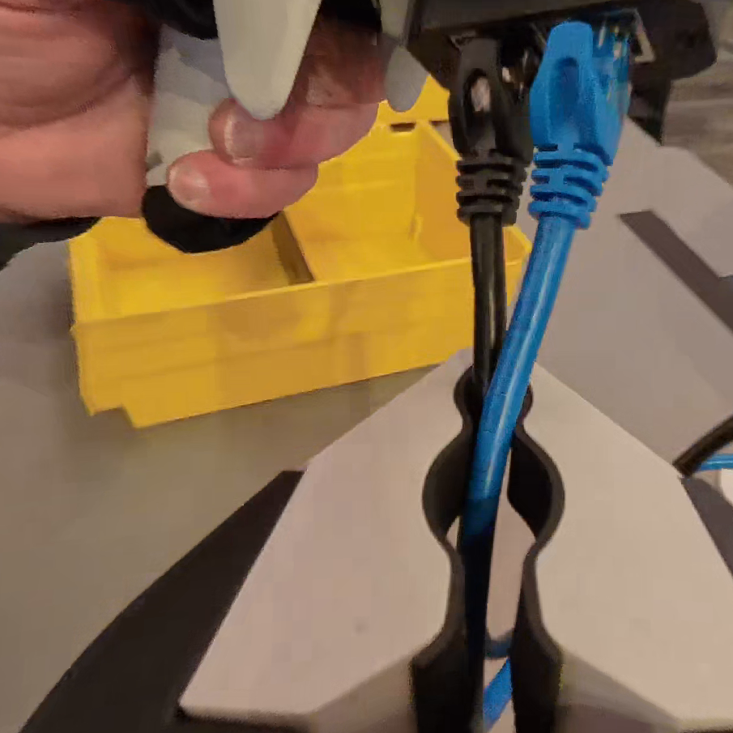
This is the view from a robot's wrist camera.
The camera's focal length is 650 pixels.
Please tell me whether the point at (686, 492) or the grey table at (132, 522) is farther from the camera. Use a full sentence.
Answer: In terms of distance to the camera, between the point at (686, 492) and the grey table at (132, 522) the larger belongs to the grey table at (132, 522).
What's the front-to-back distance from the blue plug at (577, 109) to the yellow bin at (283, 312), relative to the camera, in m? Use a full sentence.
Answer: Relative to the blue plug at (577, 109), the yellow bin at (283, 312) is further back by 0.324 m.
What depth does the camera see the point at (190, 189) at, in m? Use a full sentence.
Answer: The photo places the point at (190, 189) at a depth of 0.190 m.
What margin of depth does the point at (727, 195) have over the black plug at (485, 125), in m? Use a full sentence.
Answer: The depth offset of the point at (727, 195) relative to the black plug at (485, 125) is 0.610 m.
Tell me which of the point at (677, 202) and the point at (672, 39) is more distant from the lens. Use a full sentence.
Answer: Given the point at (677, 202) and the point at (672, 39), the farther one from the lens is the point at (677, 202).
What's the 3D distance the yellow bin at (283, 312) to the grey table at (132, 522), in m? Use a full sentence.
Answer: A straight line from the yellow bin at (283, 312) to the grey table at (132, 522) would be 0.153 m long.
